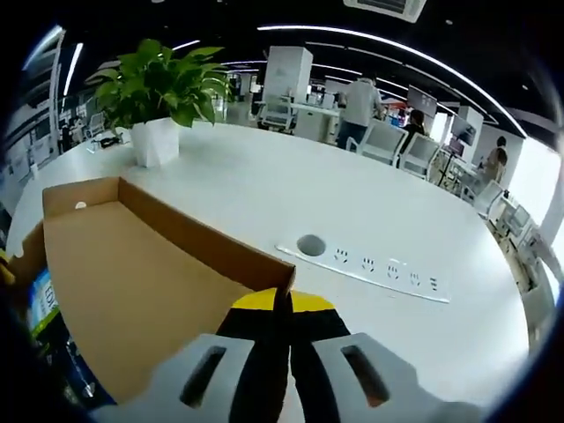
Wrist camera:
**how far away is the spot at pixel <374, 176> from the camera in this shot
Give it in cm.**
51.8

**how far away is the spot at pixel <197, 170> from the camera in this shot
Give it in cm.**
40.5

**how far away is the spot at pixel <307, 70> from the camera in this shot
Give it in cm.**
423.3

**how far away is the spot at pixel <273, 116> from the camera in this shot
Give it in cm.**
283.8

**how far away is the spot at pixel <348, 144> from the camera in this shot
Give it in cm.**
198.1

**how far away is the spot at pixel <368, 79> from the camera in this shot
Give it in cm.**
176.8

